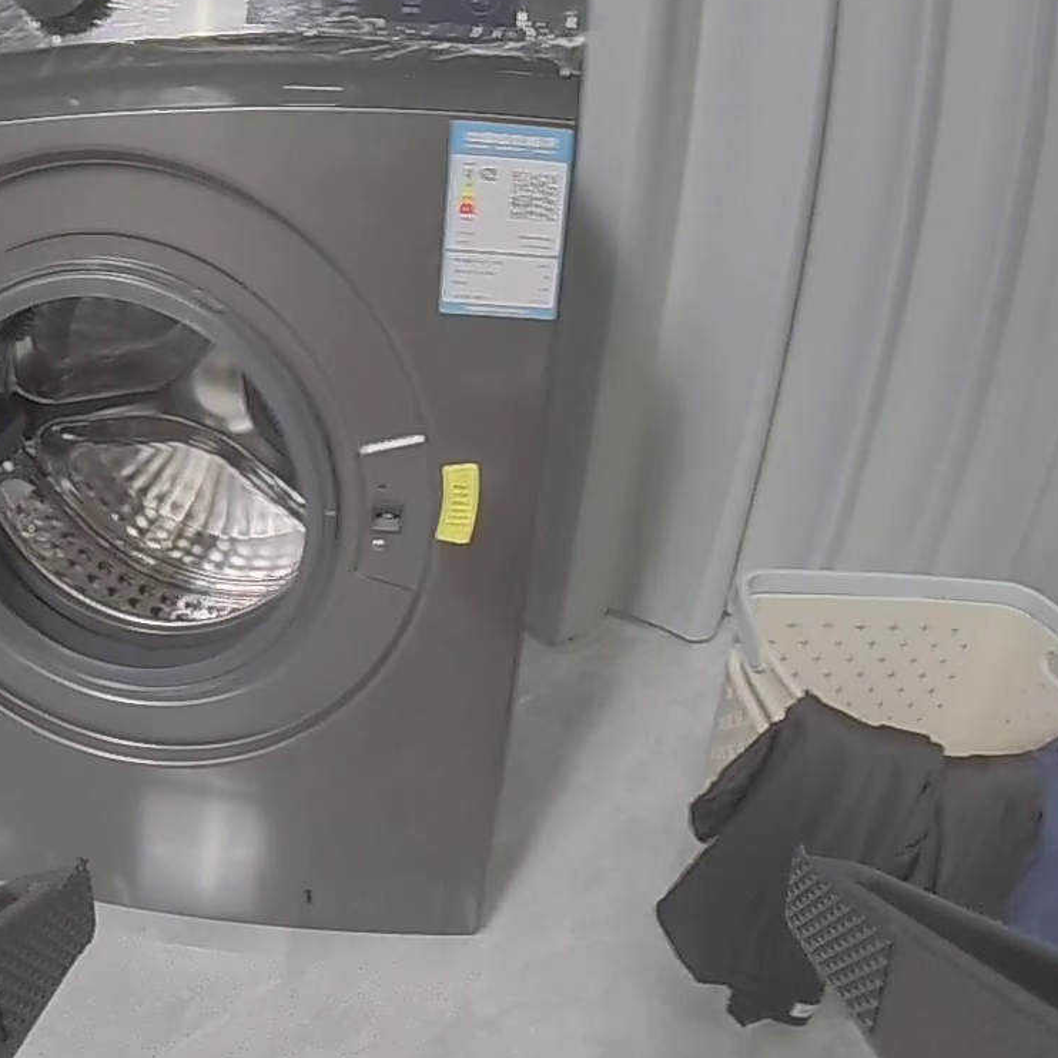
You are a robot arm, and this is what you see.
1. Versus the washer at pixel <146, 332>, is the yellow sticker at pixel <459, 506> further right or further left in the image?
right
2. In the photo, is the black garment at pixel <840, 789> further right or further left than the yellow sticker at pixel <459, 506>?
right
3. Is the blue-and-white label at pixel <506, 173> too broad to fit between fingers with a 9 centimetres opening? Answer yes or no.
no
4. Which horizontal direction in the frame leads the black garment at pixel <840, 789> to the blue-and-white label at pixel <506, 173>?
left
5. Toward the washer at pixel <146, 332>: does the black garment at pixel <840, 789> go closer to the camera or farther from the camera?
farther
